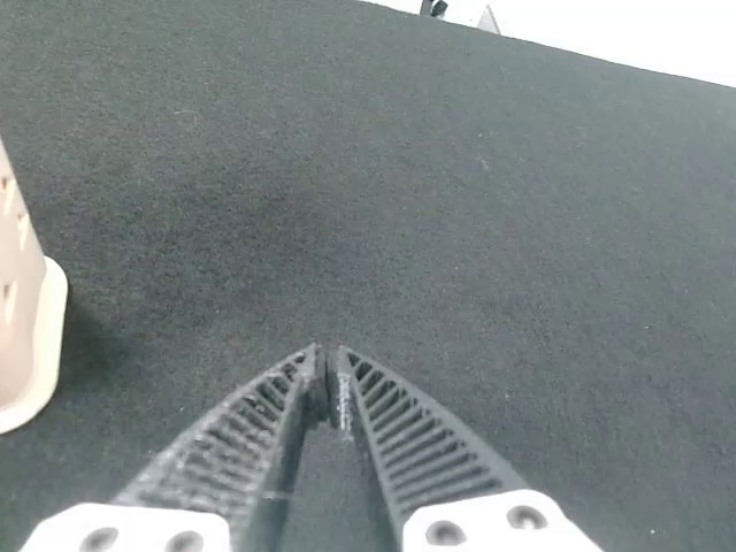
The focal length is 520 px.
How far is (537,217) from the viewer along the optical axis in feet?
0.861

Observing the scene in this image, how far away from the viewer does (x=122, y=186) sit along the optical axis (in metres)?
0.226

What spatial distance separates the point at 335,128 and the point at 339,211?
5.6cm

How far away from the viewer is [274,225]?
0.229 m

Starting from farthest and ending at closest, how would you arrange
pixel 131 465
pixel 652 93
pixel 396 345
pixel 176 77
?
pixel 652 93 → pixel 176 77 → pixel 396 345 → pixel 131 465

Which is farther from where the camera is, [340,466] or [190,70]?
[190,70]

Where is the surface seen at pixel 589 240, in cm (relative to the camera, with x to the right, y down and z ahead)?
(11.3, -1.4, 26.0)

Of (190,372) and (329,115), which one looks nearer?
(190,372)

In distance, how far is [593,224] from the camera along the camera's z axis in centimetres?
26.7

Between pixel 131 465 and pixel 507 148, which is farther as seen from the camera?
pixel 507 148

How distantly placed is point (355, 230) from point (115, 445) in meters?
0.126

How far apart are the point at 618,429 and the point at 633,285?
7.6 cm

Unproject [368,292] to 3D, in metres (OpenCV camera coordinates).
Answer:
(0.003, 0.010, 0.218)

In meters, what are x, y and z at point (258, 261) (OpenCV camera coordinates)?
(-0.043, -0.003, 0.217)

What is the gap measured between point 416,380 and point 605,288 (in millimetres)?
108

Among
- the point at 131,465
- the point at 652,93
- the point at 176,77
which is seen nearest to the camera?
the point at 131,465

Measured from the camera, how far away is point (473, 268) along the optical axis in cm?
23.7

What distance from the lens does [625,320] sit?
9.30 inches

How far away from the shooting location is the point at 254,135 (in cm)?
25.8

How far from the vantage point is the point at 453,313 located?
22.1 cm

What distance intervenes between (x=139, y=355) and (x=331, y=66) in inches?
7.74

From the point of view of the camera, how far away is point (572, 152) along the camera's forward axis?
29.7 cm
